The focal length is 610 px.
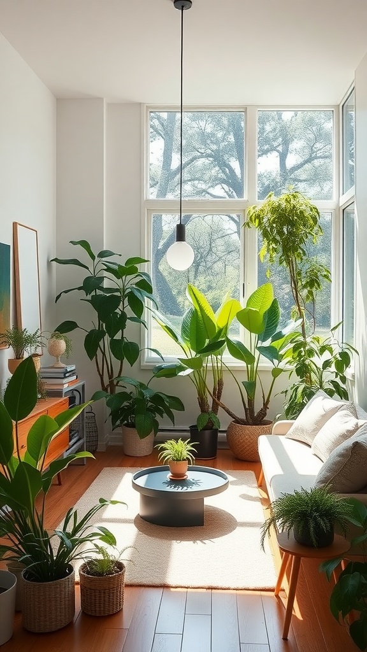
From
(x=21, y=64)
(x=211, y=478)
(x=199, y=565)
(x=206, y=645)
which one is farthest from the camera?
(x=21, y=64)

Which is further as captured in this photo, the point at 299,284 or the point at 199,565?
the point at 299,284

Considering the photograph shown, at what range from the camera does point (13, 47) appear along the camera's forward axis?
460cm

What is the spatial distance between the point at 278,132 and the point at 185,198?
1.11 metres

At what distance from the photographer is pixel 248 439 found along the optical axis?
5371mm

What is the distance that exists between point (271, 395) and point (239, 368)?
40 centimetres

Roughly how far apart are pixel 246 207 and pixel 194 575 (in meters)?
3.81

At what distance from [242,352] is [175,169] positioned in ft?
6.63

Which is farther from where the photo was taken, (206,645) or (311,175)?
(311,175)

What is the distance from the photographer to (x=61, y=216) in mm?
5906

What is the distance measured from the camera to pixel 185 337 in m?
5.56

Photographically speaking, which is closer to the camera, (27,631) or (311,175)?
(27,631)

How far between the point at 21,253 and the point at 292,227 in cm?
222

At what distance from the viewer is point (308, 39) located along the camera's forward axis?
4.41 meters

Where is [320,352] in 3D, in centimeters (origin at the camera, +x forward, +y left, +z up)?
(496, -111, -21)

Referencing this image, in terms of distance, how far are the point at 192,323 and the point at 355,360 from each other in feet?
4.66

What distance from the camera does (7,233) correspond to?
179 inches

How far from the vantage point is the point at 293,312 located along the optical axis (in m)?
5.44

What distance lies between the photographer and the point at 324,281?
5918 millimetres

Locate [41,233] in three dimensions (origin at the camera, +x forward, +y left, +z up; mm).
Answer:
(5430, 1266, 824)

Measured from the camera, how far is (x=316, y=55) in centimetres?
470

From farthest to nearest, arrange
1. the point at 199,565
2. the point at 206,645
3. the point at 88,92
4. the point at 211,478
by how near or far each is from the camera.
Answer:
1. the point at 88,92
2. the point at 211,478
3. the point at 199,565
4. the point at 206,645

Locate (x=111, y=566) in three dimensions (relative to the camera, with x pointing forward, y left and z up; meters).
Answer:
(2.69, 0.32, -1.06)
